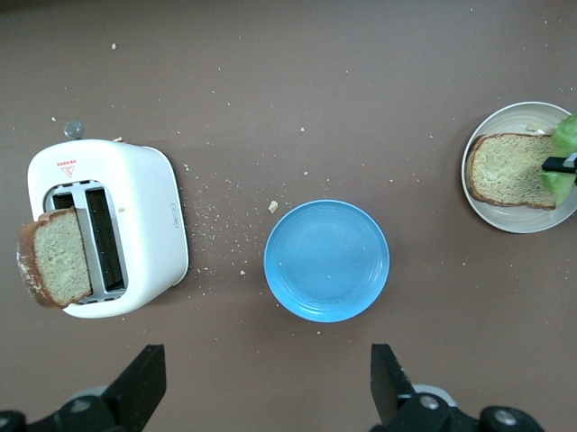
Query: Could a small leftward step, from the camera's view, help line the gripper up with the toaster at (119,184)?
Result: Yes
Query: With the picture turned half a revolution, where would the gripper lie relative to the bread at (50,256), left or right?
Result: Left
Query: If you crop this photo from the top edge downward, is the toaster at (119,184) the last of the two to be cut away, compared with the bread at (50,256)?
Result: No
